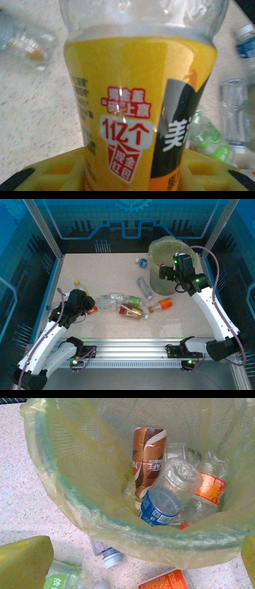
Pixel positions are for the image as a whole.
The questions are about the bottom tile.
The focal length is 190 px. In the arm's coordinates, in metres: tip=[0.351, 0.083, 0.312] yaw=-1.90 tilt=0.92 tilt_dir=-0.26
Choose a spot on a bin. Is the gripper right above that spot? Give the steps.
Bin: pixel (133, 536)
Going straight down, the gripper lands at: (149, 548)
Offset right in the image ~ -0.009 m
Offset up in the image ~ 0.008 m
Image right, in the arm's axes = (cos(yaw), sin(yaw)) = (cos(-1.90), sin(-1.90)) = (-0.323, -0.946)
Image up, in the arm's axes = (-sin(yaw), cos(yaw)) = (0.946, -0.323)
Move = offset right * image right + offset up * image up = -0.009 * (-0.323, -0.946) + 0.008 * (0.946, -0.323) = (0.010, 0.006) m
Goal = tip + move = (0.351, 0.083) + (0.010, 0.006) = (0.361, 0.089) m
Length of the move = sqrt(0.010**2 + 0.006**2) = 0.012 m
Lined up (within 0.02 m)? 0.012 < 0.02, so yes
